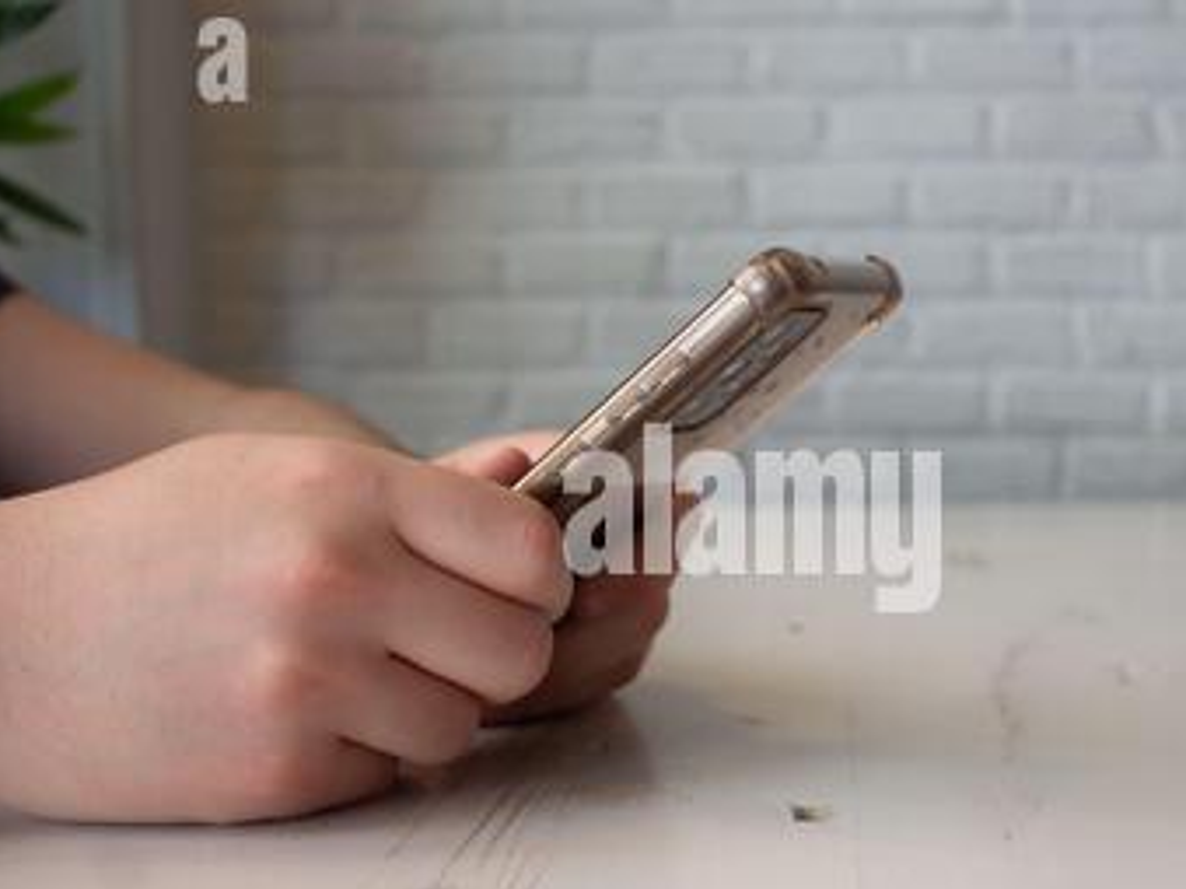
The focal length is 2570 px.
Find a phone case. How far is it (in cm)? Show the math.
Position in the image: (732, 362)
Edges: (523, 491), (886, 264)
Span in the image = sqrt((886 - 523)^2 + (491 - 264)^2) = 428 px
Real span ≈ 10.5 cm
Distance = focal length * real span / span in the image = 2570 * 10.5 / 428 = 63.0 cm
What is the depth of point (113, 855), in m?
0.586
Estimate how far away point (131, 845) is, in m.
0.592
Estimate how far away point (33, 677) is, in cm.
59.1
